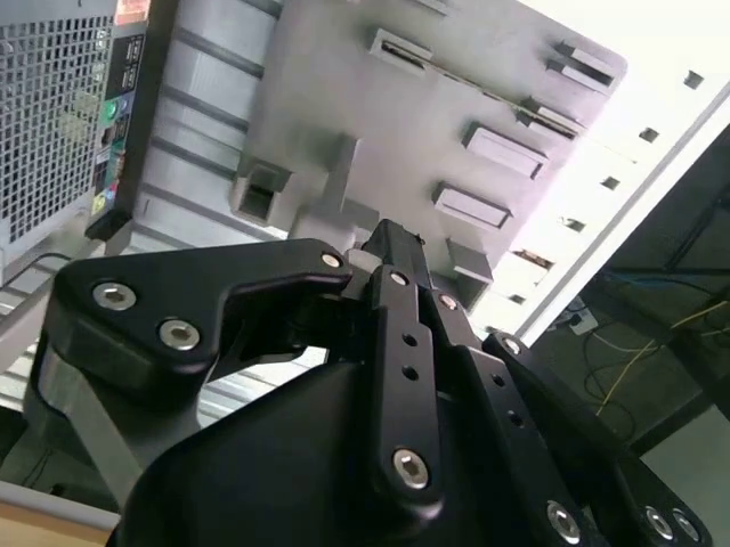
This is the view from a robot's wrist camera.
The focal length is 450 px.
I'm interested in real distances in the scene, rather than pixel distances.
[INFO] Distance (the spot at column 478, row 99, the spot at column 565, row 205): 11.2 cm
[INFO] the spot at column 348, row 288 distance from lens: 12.0 cm
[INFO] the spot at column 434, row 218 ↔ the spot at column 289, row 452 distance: 29.5 cm
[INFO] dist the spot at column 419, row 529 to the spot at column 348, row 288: 6.7 cm
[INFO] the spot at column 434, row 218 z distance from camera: 34.7 cm
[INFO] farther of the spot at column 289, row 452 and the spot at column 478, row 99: the spot at column 478, row 99
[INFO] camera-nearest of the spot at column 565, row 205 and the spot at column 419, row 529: the spot at column 419, row 529
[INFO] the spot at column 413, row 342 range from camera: 9.8 cm
